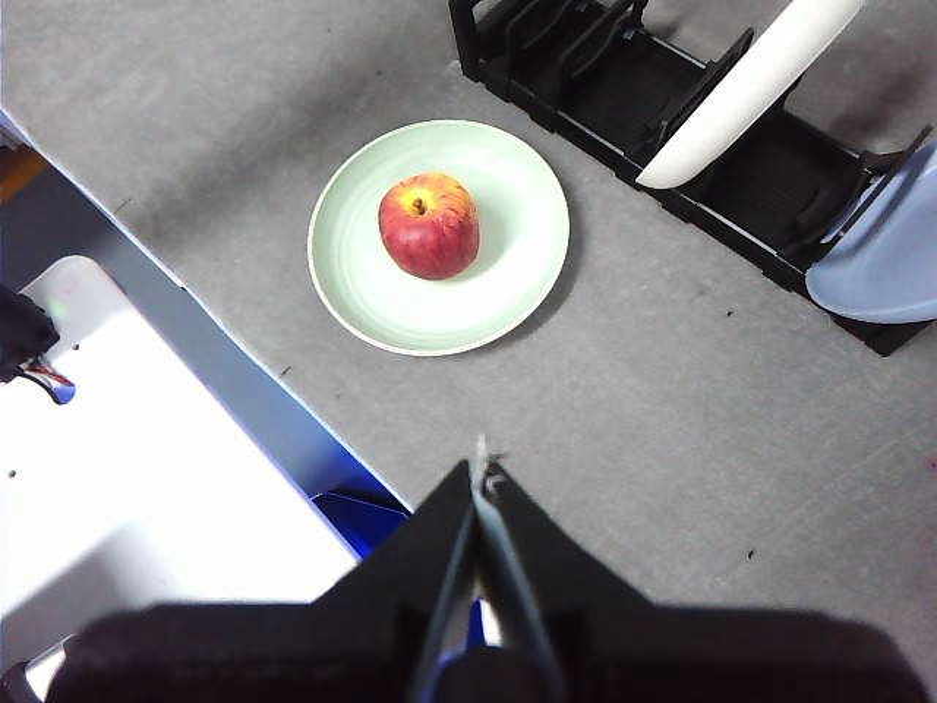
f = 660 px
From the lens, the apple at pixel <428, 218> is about 0.451 m away.
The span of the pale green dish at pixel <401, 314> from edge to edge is 0.197 m.
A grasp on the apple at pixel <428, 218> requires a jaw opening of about 0.069 m.
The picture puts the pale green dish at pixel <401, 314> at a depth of 0.498 m.
